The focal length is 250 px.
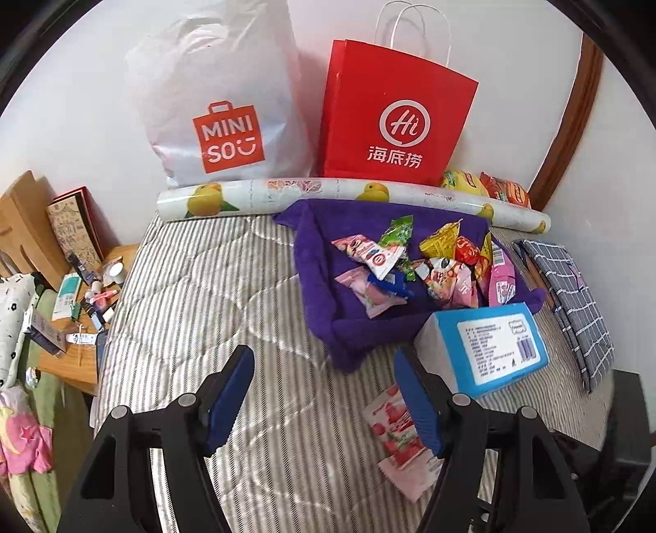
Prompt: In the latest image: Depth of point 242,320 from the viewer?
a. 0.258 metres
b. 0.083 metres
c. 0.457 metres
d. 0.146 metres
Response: a

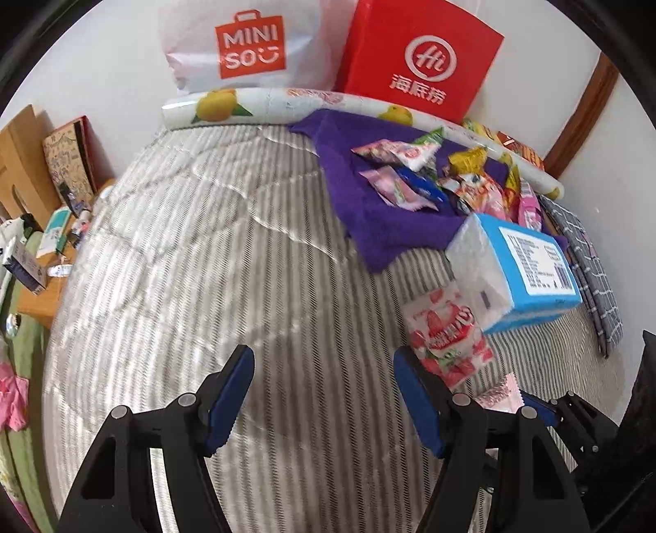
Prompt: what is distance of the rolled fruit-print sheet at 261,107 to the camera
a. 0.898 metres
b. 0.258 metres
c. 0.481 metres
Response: b

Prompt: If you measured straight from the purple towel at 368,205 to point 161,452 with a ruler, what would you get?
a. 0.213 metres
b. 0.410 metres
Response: a

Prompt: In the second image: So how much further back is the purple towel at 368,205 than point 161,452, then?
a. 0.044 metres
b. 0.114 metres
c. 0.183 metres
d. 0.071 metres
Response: d

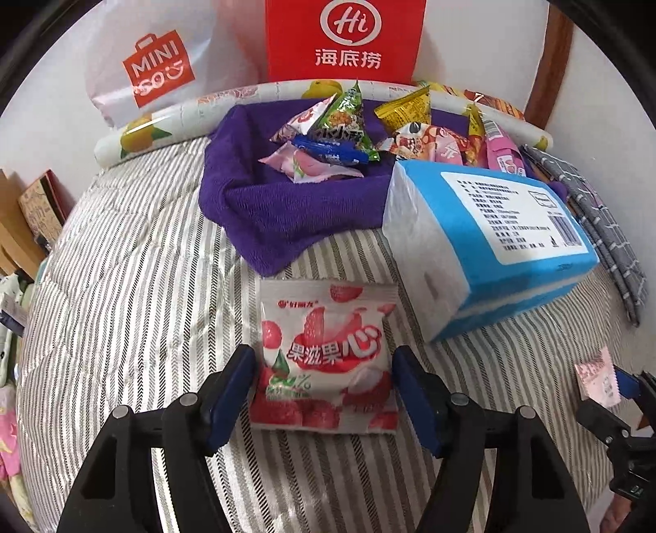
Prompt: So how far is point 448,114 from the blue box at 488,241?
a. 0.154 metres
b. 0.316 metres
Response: b

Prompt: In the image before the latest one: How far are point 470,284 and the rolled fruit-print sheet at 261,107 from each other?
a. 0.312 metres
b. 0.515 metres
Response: a

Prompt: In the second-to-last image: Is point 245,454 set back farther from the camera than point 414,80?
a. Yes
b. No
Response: b

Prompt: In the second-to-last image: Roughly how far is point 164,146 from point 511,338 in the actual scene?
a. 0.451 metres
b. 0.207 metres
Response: a

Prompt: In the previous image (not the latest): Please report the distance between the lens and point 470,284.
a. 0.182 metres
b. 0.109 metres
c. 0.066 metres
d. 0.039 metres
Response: a

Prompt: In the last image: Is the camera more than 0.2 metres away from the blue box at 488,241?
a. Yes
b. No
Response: b

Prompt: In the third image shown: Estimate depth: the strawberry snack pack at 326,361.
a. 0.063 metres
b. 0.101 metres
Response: b

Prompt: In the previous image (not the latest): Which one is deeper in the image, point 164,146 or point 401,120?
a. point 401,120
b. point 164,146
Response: a

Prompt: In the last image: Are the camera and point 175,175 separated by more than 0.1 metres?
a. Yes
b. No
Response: a

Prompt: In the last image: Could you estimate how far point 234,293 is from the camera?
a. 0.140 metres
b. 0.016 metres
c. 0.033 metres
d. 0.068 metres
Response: a

